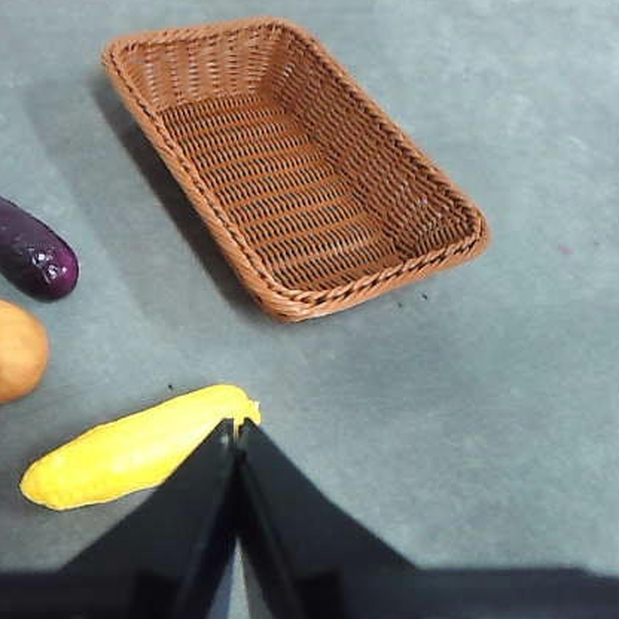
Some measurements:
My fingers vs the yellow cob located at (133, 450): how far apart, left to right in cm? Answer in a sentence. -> My estimate is 5.5cm to the left.
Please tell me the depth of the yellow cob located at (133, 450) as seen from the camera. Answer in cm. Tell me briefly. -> Around 35.9cm.
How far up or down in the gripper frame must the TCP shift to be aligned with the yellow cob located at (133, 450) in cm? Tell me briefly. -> Estimate: 12.7cm down.
